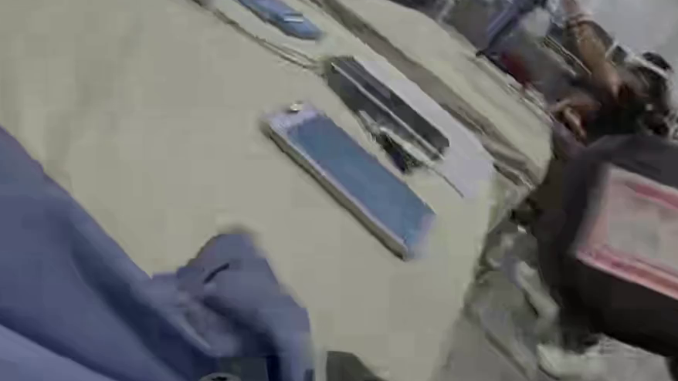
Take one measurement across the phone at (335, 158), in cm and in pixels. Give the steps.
Actual span ≈ 14.9 cm
Edges: (285, 111), (423, 240)
Apparent span = √((423 − 285)² + (240 − 111)²) = 189 px
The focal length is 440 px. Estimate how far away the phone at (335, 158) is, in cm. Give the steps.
Depth = focal length × actual span / apparent span = 440 × 14.9 / 189 = 34.7 cm
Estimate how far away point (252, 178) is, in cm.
28.5
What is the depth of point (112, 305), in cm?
14.6
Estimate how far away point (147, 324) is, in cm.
12.8
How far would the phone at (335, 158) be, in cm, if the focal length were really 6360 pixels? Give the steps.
Depth = focal length × actual span / apparent span = 6360 × 14.9 / 189 = 501.4 cm
